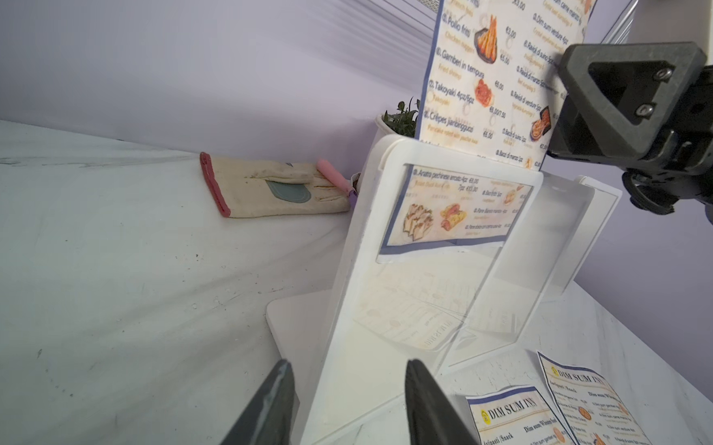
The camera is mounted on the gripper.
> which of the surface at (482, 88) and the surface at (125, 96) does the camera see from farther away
Of the surface at (482, 88) and the surface at (125, 96), the more distant from the viewpoint is the surface at (125, 96).
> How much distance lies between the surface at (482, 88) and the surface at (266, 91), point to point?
The direct distance between the surface at (482, 88) and the surface at (266, 91) works out to 41cm.
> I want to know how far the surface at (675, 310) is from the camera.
The camera is separated from the surface at (675, 310) by 58cm.
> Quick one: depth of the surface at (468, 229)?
The depth of the surface at (468, 229) is 18cm.
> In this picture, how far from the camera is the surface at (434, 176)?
The surface at (434, 176) sits 14cm from the camera.
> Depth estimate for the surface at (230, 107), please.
The surface at (230, 107) is at a depth of 45cm.
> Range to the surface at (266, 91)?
From where the picture was taken, the surface at (266, 91) is about 46cm away.
